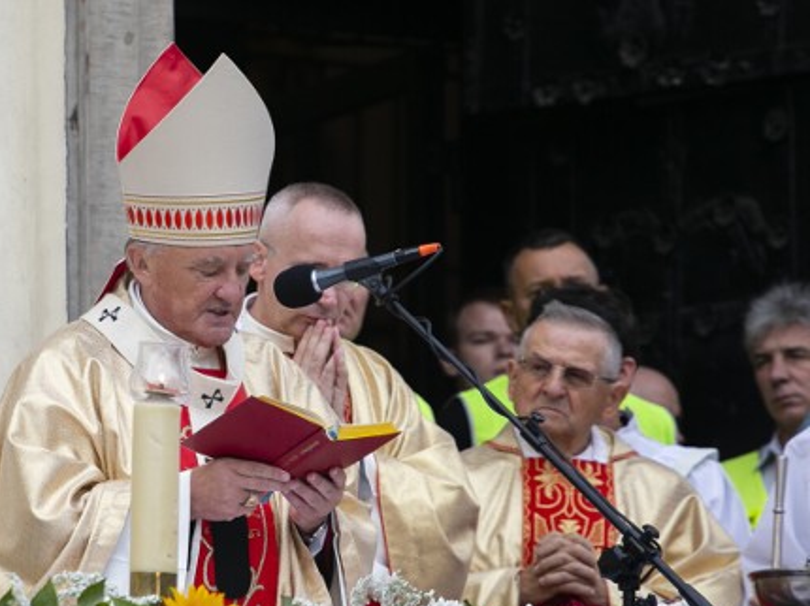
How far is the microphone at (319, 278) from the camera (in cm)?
1391.4
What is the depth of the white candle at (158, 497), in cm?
1217.2
